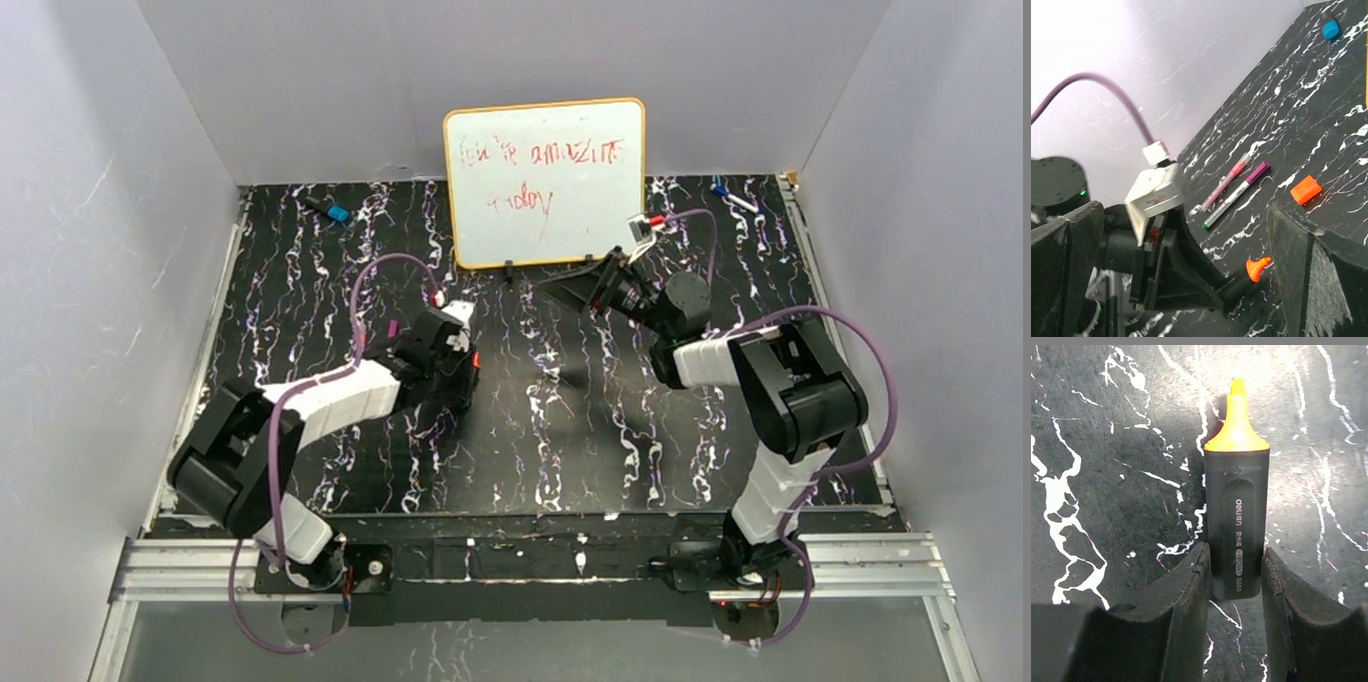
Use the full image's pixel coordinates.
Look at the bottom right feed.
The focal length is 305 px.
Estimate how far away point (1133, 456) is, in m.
0.140
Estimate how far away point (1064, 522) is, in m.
0.143
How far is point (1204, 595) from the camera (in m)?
0.111
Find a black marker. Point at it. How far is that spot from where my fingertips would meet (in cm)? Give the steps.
Where the fingertips would meet: pixel (1235, 552), depth ≈ 14.9 cm
Black marker: pixel (1236, 513), depth ≈ 12.9 cm
Ahead = object depth - fingertip depth = 12.9 - 14.9 = -2.0 cm
Right of the fingertips ≈ 0.1 cm
Down from the fingertips ≈ -1.9 cm
Distance = sqrt(ahead^2 + right^2 + down^2) = sqrt((-2.0)^2 + 0.1^2 + (-1.9)^2) = 2.8 cm
